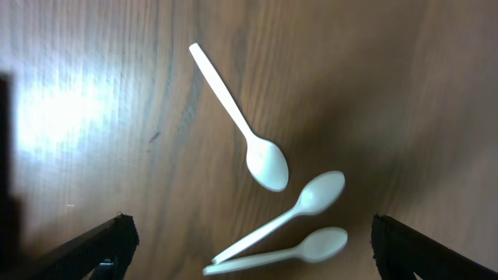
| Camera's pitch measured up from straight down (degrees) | 15 |
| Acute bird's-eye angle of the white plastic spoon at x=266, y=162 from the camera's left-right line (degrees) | 64 |
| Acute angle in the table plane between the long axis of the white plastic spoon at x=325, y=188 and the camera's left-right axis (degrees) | 36 |
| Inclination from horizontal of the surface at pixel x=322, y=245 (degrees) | 1 |
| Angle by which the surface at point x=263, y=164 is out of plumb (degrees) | 89 |
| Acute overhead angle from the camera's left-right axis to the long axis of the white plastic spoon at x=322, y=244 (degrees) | 12 |
